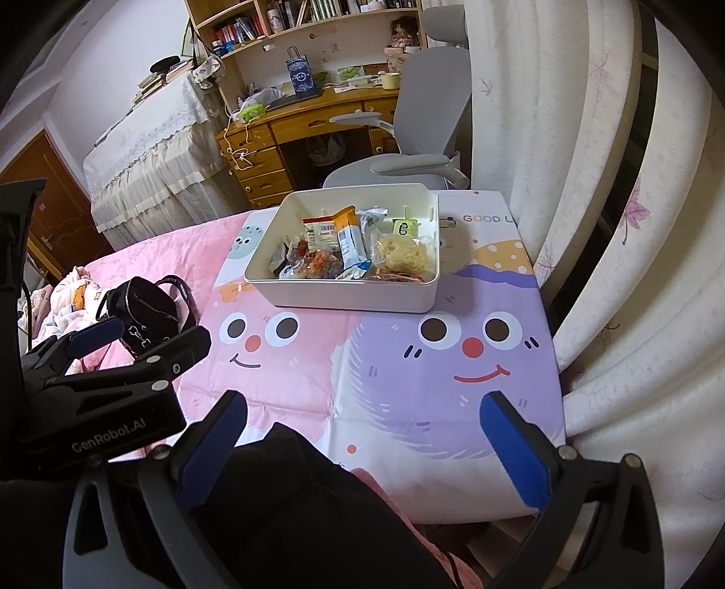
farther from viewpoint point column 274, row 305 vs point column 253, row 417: point column 274, row 305
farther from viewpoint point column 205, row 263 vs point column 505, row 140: point column 205, row 263
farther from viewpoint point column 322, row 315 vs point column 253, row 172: point column 253, row 172
